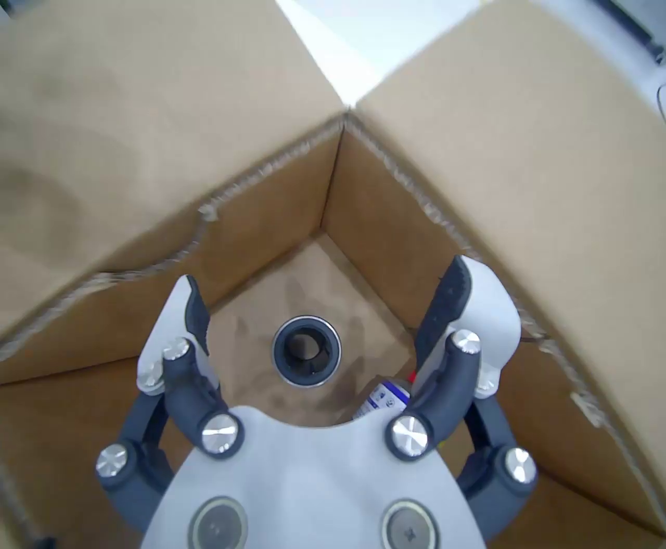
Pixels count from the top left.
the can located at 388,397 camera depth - 20.4cm
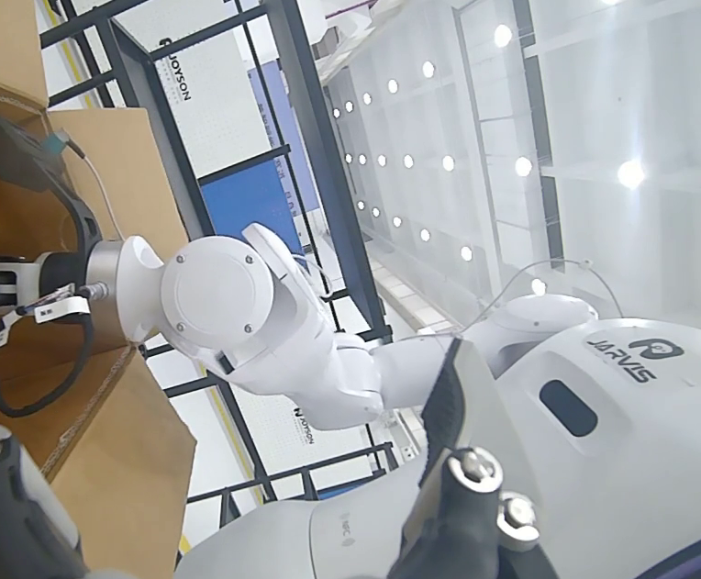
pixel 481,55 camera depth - 574.6cm
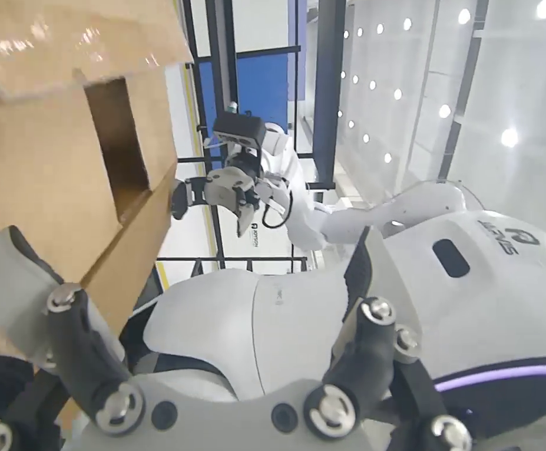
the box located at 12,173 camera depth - 11.8cm
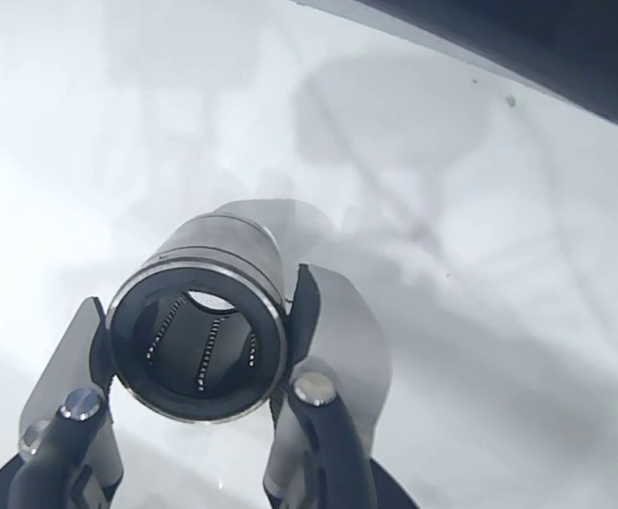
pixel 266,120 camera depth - 17.7cm
